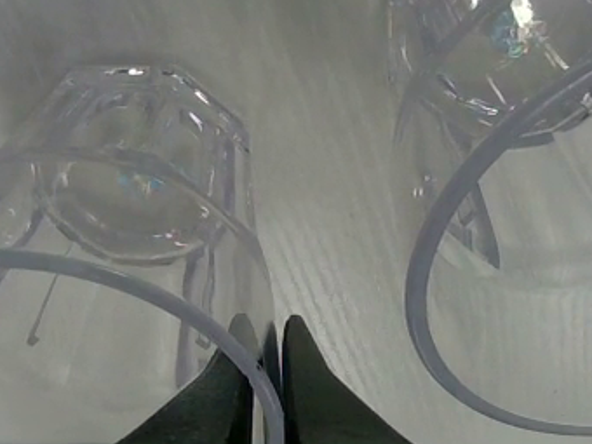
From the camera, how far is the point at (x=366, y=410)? It's 9.3 cm away.
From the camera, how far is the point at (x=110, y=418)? It's 16.9 cm away.
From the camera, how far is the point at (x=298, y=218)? It's 20.5 cm away.
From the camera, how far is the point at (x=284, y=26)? It's 16.8 cm away.
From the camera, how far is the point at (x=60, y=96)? It's 17.3 cm away.
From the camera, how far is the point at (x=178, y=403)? It's 9.5 cm away.
